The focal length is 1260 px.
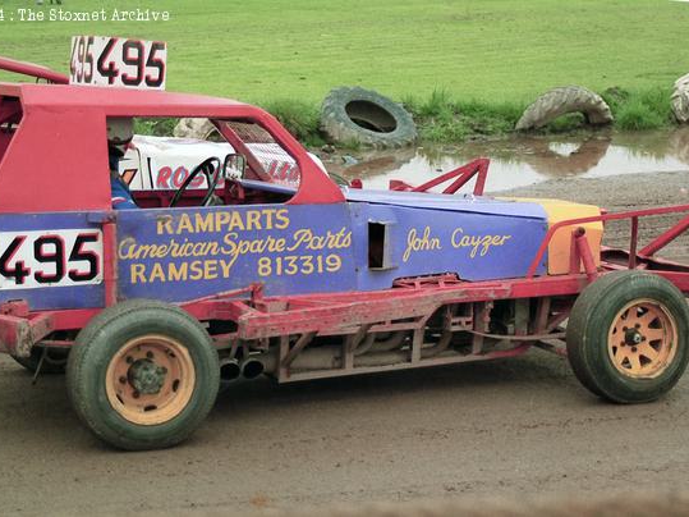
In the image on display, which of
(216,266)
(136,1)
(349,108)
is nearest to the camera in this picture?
(216,266)

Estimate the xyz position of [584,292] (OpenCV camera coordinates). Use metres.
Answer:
(1.25, 0.18, 6.56)

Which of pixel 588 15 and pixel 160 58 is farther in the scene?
pixel 588 15

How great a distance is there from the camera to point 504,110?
18.0 m

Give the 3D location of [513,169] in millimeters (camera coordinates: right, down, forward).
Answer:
(2041, -1075, 15304)

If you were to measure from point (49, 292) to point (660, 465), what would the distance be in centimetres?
294

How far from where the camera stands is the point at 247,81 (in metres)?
19.3

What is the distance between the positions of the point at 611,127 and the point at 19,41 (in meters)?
9.94

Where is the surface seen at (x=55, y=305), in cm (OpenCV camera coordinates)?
(-138, 22, 601)

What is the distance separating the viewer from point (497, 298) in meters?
6.73

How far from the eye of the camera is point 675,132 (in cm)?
1796

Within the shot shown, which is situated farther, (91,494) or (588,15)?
(588,15)

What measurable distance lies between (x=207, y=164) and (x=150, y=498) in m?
2.33

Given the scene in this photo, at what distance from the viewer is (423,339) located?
23.8 feet

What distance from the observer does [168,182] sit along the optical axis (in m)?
9.10

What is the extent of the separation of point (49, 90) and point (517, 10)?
21.5 m

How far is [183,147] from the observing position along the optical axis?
30.9ft

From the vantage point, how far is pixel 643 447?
5976 mm

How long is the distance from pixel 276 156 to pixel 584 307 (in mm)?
2095

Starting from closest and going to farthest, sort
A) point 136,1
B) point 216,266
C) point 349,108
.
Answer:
1. point 216,266
2. point 349,108
3. point 136,1

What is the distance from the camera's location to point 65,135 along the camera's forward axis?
6.00 metres

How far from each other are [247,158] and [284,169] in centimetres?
34
